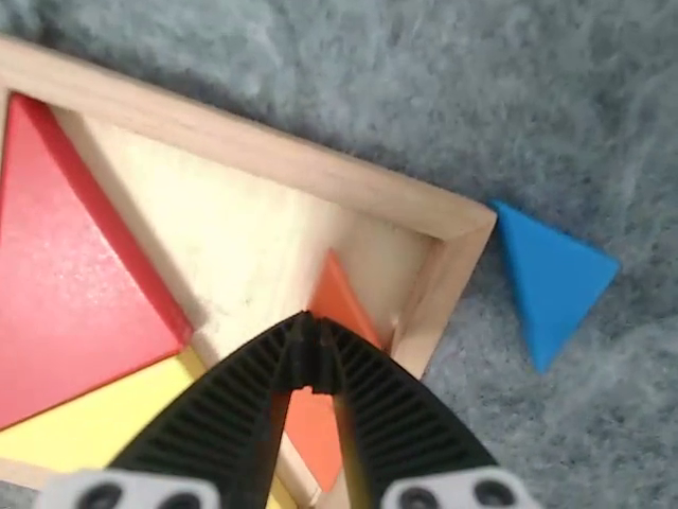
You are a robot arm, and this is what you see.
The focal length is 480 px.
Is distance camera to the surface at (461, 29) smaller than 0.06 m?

Nope

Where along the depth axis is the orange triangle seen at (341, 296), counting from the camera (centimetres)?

12.1 cm

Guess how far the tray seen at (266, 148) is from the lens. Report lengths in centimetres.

10.2 cm

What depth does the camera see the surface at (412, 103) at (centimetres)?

10.6 cm

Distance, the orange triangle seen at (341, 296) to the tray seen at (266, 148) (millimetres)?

41 mm

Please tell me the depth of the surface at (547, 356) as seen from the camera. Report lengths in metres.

0.122 m

